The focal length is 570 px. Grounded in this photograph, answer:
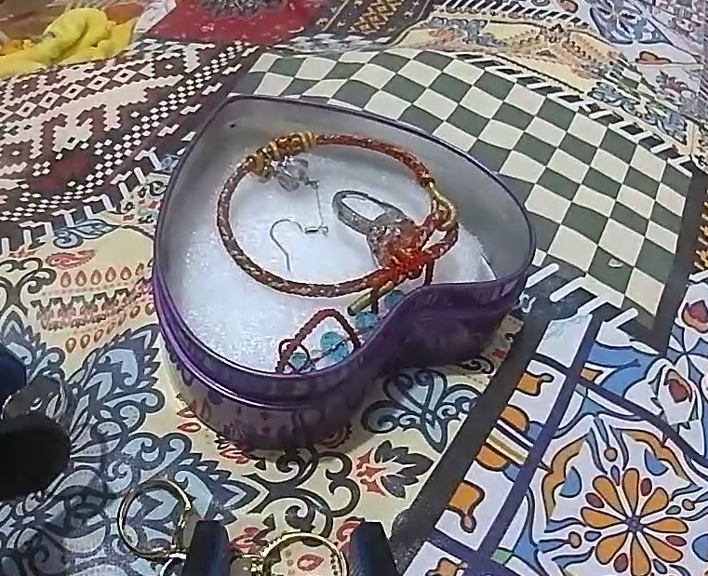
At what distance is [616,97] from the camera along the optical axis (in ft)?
0.829

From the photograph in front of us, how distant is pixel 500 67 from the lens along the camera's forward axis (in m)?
0.252

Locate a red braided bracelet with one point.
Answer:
(300, 277)

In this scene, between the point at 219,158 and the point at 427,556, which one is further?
the point at 219,158

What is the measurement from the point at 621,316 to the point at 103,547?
16.5 cm

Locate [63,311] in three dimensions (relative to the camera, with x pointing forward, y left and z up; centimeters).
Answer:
(16.9, 9.3, -0.5)

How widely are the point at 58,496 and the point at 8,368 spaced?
3.5cm

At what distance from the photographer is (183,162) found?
0.150m

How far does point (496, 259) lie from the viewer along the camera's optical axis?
145 millimetres

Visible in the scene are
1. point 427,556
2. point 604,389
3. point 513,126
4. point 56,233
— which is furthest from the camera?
point 513,126

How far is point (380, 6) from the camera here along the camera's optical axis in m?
0.492

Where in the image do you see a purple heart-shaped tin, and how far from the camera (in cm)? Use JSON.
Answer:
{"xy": [327, 380], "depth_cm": 12.0}

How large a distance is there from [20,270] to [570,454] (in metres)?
0.183

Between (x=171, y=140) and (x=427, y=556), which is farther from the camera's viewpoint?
(x=171, y=140)

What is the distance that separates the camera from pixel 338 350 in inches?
5.07

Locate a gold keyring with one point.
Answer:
(304, 572)

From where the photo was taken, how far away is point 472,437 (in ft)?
0.463

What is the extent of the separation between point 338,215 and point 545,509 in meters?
0.094

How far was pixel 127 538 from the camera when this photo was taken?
11.5 centimetres

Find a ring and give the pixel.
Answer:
(374, 217)

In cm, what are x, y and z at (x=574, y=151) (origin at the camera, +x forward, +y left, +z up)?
(22.3, -9.2, 5.9)
